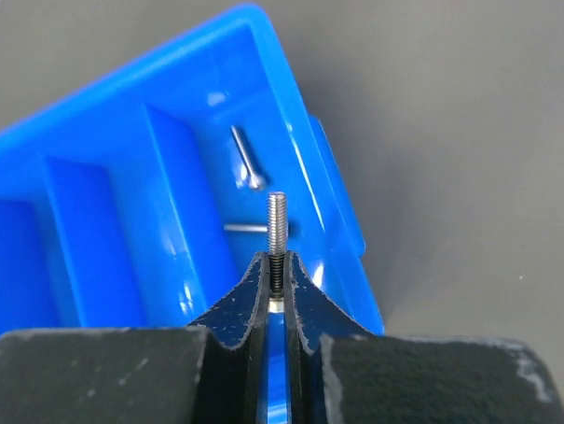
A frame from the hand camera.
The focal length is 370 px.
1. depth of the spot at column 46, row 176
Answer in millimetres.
242mm
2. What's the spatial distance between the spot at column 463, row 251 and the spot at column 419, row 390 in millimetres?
220mm
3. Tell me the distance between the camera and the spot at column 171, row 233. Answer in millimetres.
278mm
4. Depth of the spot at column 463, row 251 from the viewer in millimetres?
225mm
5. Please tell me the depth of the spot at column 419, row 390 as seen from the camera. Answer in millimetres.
30mm
